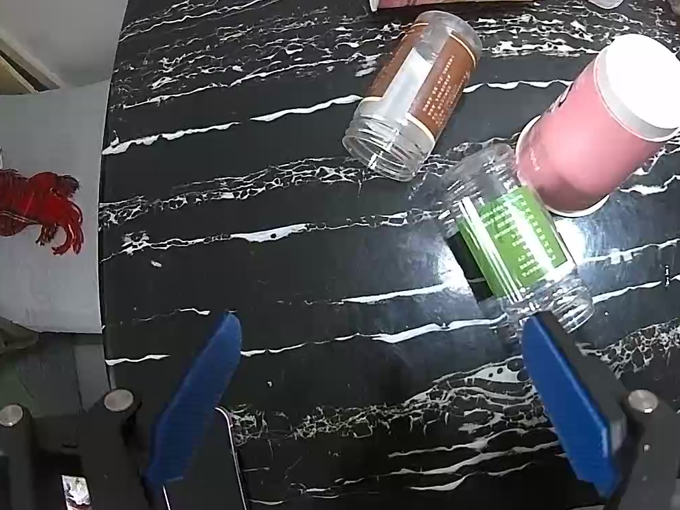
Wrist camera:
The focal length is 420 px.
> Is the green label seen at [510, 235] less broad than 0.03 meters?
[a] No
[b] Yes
a
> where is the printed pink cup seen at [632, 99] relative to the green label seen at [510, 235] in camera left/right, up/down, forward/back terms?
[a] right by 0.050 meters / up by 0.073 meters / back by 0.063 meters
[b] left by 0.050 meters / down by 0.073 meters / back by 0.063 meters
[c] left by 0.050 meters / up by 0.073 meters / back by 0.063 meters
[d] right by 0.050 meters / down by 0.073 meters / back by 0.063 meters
a
